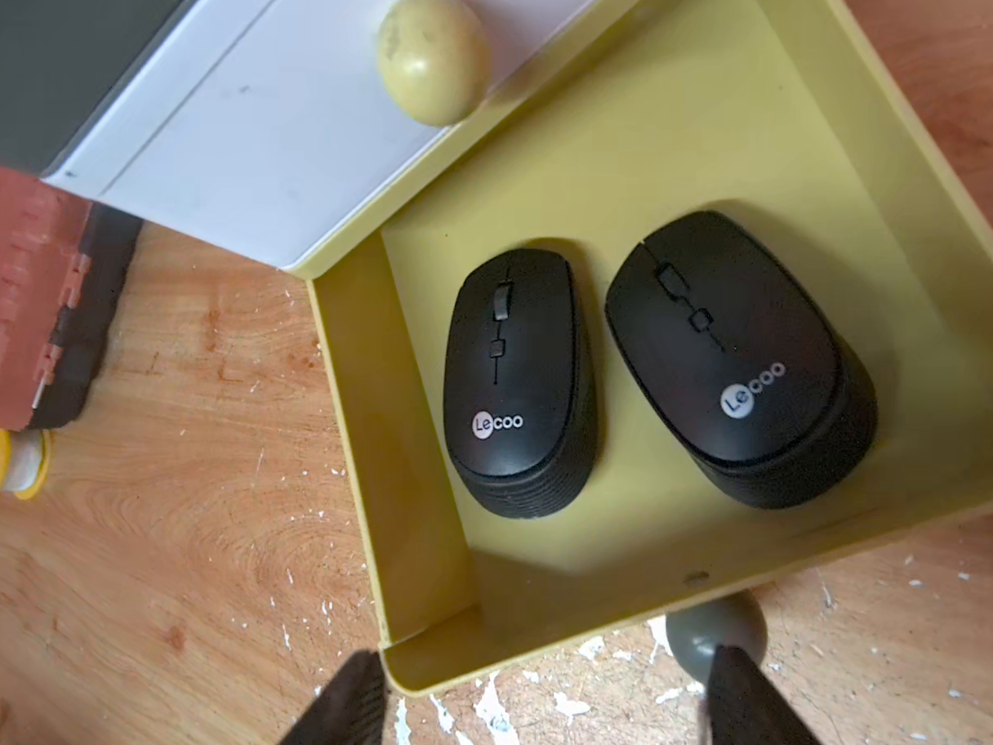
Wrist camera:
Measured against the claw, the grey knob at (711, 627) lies right.
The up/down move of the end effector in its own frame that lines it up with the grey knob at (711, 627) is 0.04 metres down.
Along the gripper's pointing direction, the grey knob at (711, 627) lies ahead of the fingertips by 0.05 metres.
